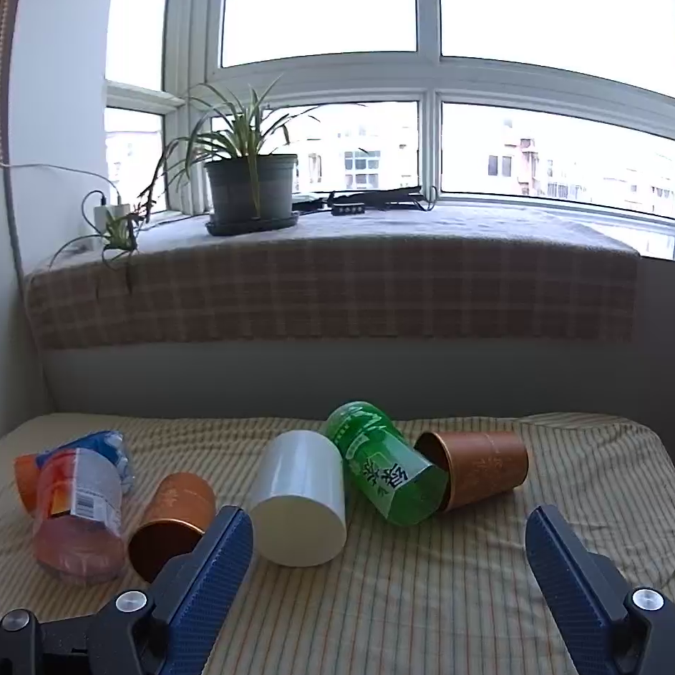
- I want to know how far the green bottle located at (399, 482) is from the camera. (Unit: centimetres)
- roughly 32.2 centimetres
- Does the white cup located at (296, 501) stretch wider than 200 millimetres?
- no
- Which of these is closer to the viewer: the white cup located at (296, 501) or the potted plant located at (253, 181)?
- the white cup
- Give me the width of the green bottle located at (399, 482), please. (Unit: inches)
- roughly 2.1 inches
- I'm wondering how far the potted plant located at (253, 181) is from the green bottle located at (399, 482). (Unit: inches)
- roughly 18.8 inches
